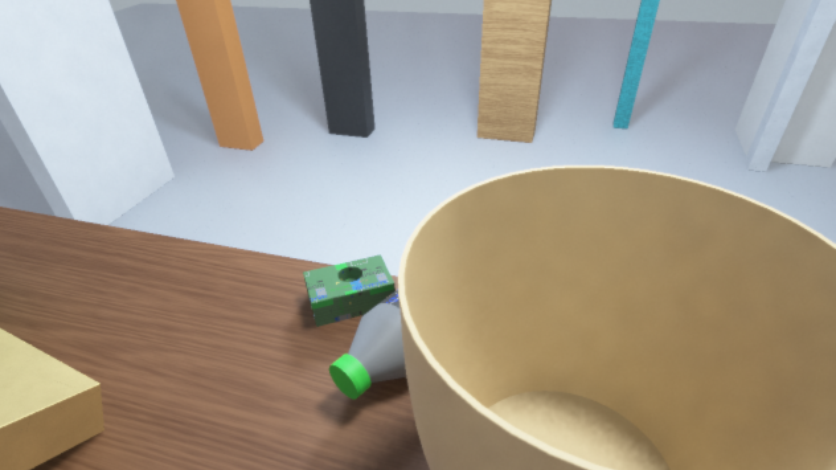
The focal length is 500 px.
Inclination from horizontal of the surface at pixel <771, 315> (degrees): 87
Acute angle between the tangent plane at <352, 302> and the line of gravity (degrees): 0
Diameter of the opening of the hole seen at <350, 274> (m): 0.023
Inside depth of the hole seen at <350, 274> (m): 0.014
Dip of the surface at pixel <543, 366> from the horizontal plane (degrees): 70
